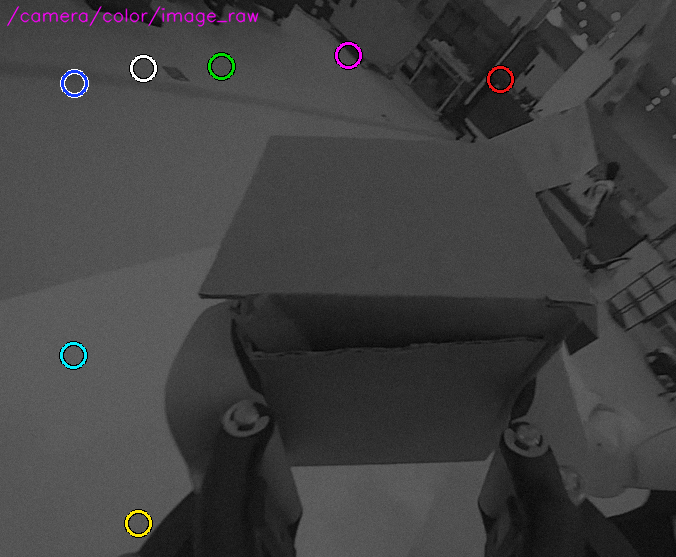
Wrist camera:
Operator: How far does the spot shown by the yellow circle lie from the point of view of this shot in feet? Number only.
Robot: 1.3
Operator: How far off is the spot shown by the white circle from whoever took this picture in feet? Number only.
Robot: 7.9
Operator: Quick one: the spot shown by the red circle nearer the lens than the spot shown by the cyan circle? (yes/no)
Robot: no
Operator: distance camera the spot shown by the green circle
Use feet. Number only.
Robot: 10.1
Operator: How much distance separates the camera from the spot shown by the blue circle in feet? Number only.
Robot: 6.5
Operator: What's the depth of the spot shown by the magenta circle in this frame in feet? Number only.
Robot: 19.2
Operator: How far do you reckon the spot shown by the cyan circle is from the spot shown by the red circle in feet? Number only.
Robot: 26.6
